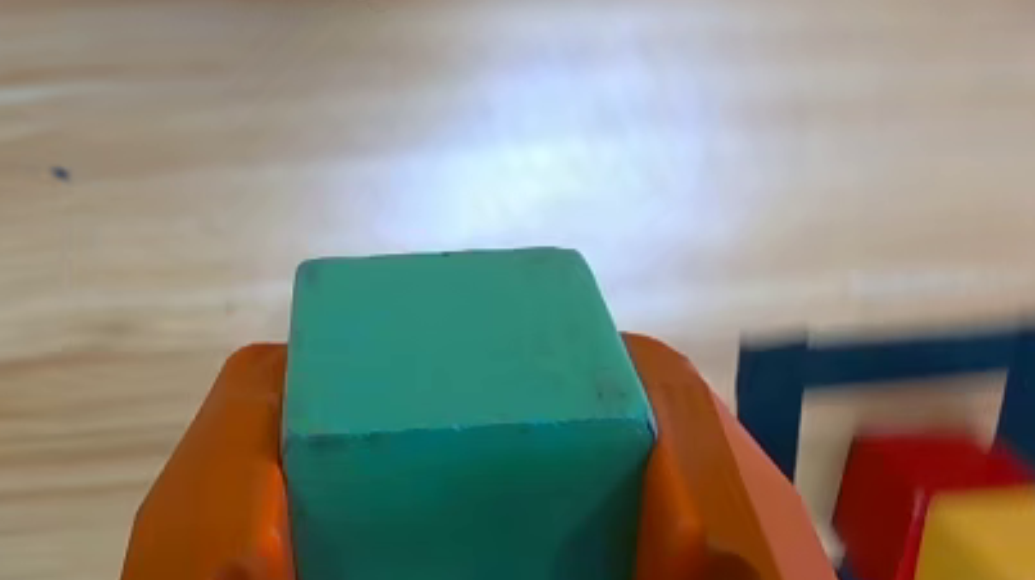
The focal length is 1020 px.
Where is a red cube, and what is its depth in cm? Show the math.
Location: (895, 476)
Edge pixels: (846, 552), (972, 439)
Size in the image = √((972 - 846)² + (552 - 439)²) = 169 px
Physical size ≈ 5.1 cm
Distance = focal length · physical size / size in the image = 1020 · 5.1 / 169 = 30.8 cm
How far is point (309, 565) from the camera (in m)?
0.117
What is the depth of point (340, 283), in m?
0.131
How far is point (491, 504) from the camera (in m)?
0.113
